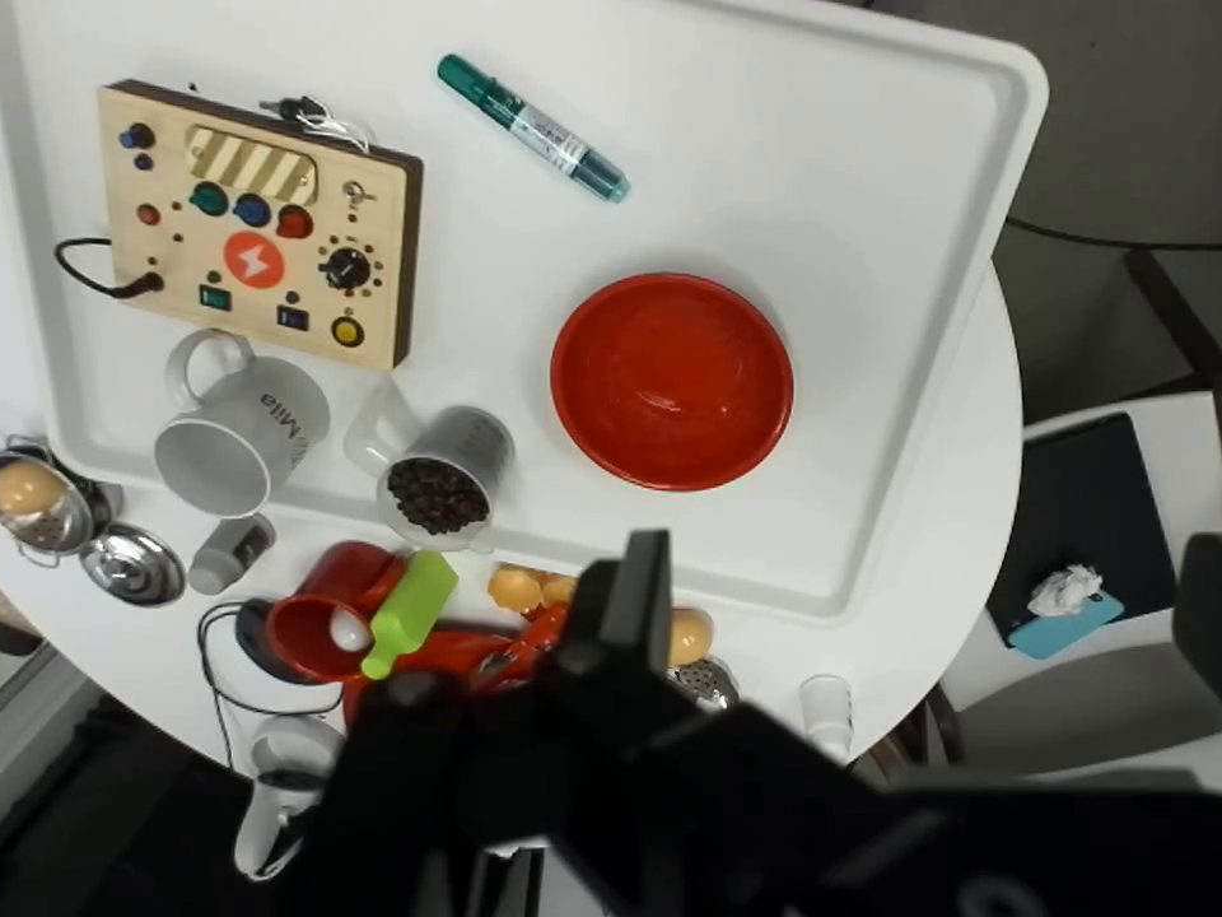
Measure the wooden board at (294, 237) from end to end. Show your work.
Physical size ≈ 19.8 cm
Edges: (107, 186), (414, 270)
Size in pixels = √((414 - 107)² + (270 - 186)²) = 318 px
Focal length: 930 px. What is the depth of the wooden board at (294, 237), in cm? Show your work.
Distance = focal length × physical size / size in pixels = 930 × 19.8 / 318 = 57.9 cm
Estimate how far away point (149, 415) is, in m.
0.726
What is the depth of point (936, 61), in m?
0.554
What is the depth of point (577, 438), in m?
0.641
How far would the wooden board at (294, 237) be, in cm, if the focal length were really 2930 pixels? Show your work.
Distance = focal length × physical size / size in pixels = 2930 × 19.8 / 318 = 182.4 cm
